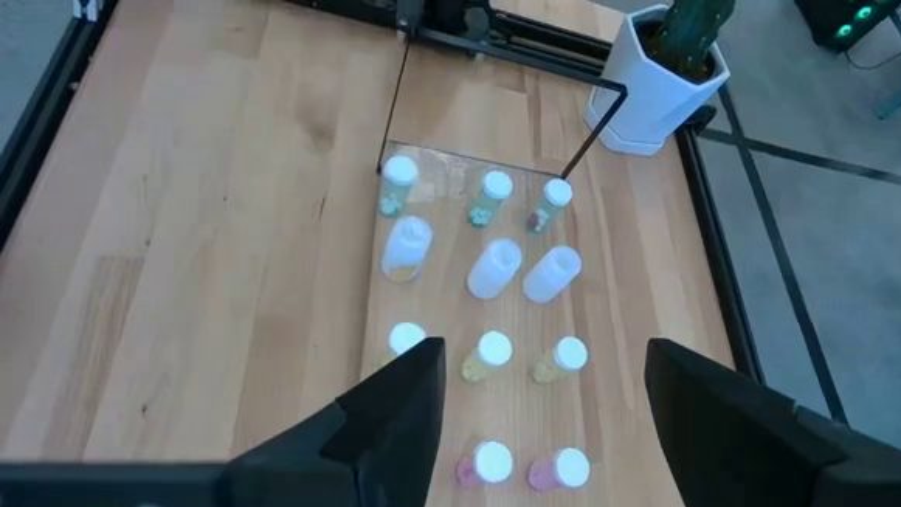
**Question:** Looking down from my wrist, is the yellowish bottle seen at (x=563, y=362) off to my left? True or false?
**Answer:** false

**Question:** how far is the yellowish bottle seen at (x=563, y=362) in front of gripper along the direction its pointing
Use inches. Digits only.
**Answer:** 10.0

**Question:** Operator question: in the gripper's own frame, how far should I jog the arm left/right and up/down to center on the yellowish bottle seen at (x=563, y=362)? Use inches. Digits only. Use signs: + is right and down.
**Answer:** 1.6, 5.8

